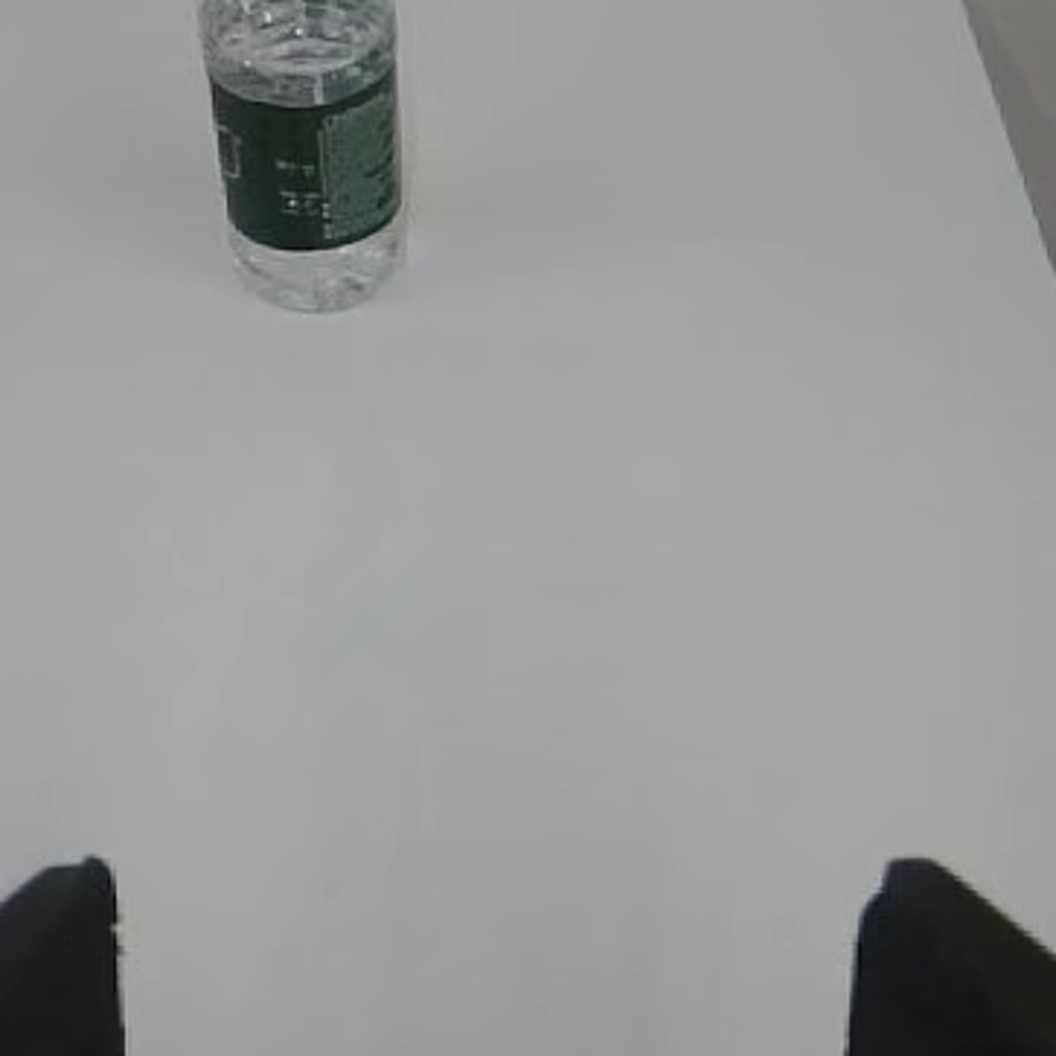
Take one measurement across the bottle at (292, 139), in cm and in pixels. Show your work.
Actual size ≈ 5.7 cm
Endpoints: (216, 143), (399, 134)
Apparent size = sqrt((399 - 216)^2 + (143 - 134)^2) = 183 px
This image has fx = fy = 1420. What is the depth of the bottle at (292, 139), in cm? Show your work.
Distance from the camera = focal length * actual size / apparent size = 1420 * 5.7 / 183 = 44.2 cm
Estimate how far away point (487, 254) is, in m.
0.517
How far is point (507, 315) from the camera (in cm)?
49.7
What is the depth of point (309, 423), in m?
0.460
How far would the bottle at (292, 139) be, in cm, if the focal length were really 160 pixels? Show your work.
Distance from the camera = focal length * actual size / apparent size = 160 * 5.7 / 183 = 5.0 cm
